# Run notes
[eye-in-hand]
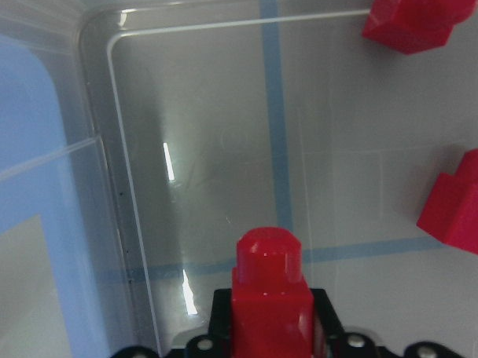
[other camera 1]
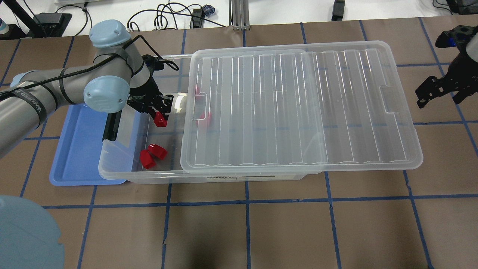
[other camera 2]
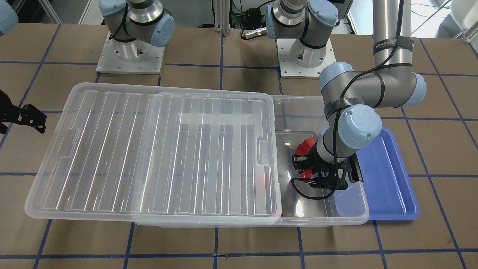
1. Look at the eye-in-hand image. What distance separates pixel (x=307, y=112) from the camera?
about 8.7 inches
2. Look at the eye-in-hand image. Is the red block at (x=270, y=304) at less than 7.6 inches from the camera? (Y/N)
Y
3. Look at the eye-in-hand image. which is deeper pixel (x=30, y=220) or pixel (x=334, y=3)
pixel (x=334, y=3)
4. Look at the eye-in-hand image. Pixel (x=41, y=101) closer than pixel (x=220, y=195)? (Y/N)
Y
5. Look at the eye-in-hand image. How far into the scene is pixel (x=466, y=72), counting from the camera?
about 8.5 inches
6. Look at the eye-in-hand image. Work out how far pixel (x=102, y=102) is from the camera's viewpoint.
about 8.4 inches
